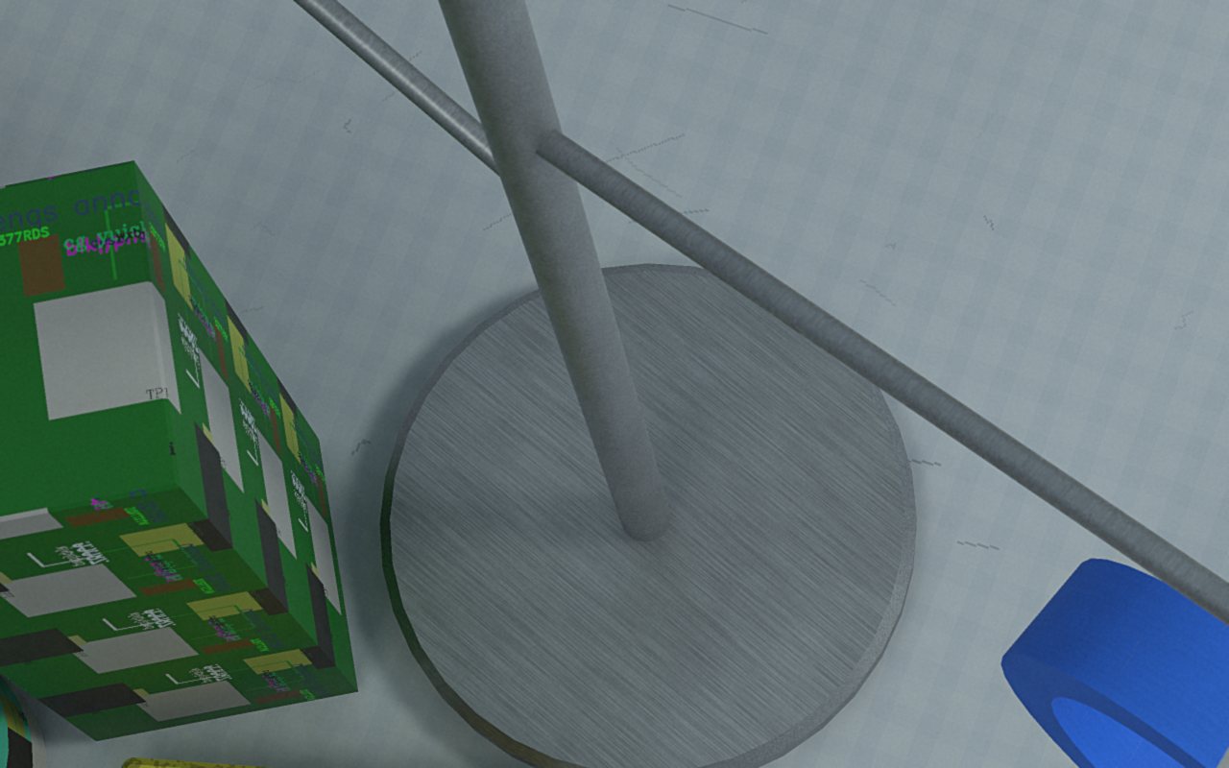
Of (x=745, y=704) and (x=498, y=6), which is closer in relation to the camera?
(x=498, y=6)

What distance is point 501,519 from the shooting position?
0.830m

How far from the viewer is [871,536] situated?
0.822 meters

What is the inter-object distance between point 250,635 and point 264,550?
0.133 ft

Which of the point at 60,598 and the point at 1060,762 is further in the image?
the point at 1060,762

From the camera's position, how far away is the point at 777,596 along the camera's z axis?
0.819 m

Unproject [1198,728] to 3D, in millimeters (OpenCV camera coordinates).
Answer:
(103, 61, 590)

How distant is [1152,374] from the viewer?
2.759 feet

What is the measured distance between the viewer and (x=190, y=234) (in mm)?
872

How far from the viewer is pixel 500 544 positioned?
0.829m

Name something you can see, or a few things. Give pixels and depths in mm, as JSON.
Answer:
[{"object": "box", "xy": [150, 478], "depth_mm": 628}]

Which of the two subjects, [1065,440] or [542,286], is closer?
[542,286]

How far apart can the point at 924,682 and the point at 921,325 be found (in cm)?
9.2

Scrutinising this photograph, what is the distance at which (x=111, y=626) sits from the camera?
2.375 feet

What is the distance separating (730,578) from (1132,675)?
0.231 metres

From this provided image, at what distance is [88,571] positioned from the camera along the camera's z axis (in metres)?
0.676

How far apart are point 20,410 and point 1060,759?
30.1 cm

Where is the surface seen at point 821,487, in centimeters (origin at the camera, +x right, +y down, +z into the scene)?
(5.1, 2.6, 82.6)
